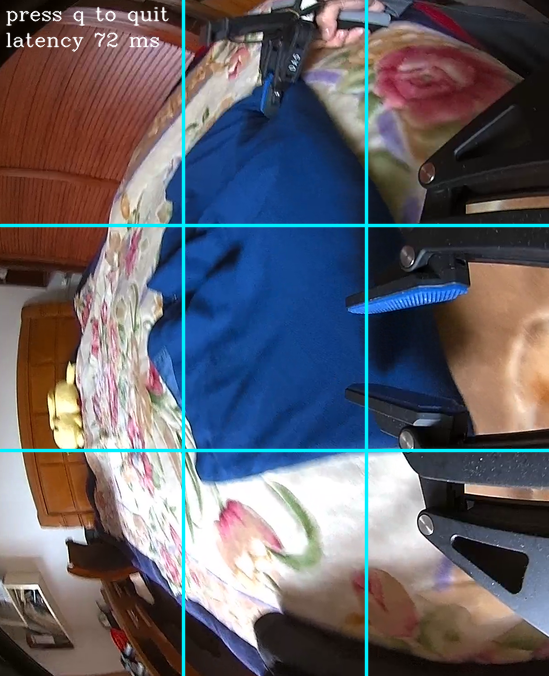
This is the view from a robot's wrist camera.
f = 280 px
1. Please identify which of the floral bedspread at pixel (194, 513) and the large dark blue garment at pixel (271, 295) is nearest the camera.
The large dark blue garment.
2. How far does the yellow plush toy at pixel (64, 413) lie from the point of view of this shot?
About 1122 millimetres.
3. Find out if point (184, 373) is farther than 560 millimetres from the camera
No.
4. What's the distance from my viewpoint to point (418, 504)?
About 140 millimetres.
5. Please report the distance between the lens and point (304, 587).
About 202 millimetres.
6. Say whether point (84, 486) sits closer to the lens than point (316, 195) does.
No.
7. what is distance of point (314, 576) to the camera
About 196 millimetres.
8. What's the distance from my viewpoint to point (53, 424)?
About 1087 millimetres.
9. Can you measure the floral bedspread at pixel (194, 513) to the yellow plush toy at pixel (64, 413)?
About 1230 millimetres.
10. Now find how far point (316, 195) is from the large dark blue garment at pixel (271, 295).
About 80 millimetres.
